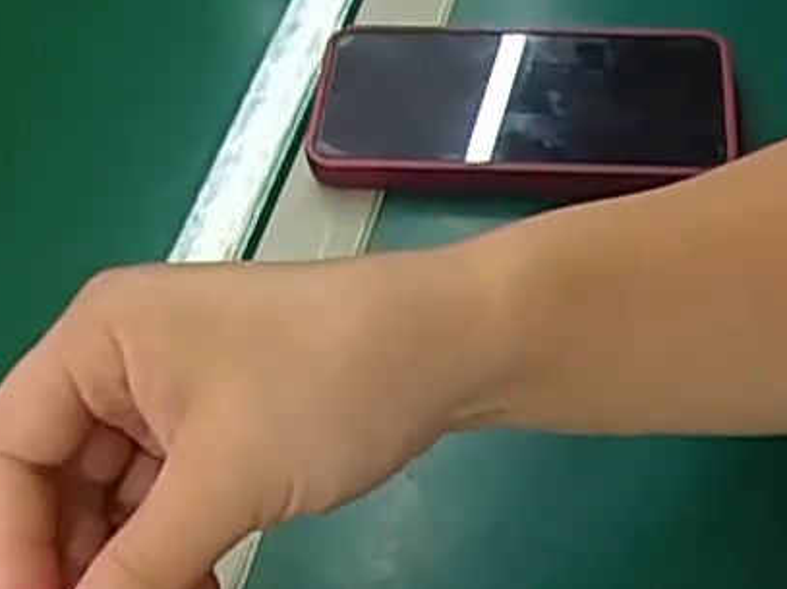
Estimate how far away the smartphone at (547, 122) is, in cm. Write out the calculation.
Edges: (309, 117), (740, 119)
Real size across the line of sight ≈ 17.3 cm
Size in the image = sqrt((740 - 309)^2 + (119 - 117)^2) = 431 px
Focal length ≈ 1190 px
Distance from the camera = focal length * real size / size in the image = 1190 * 17.3 / 431 = 47.8 cm
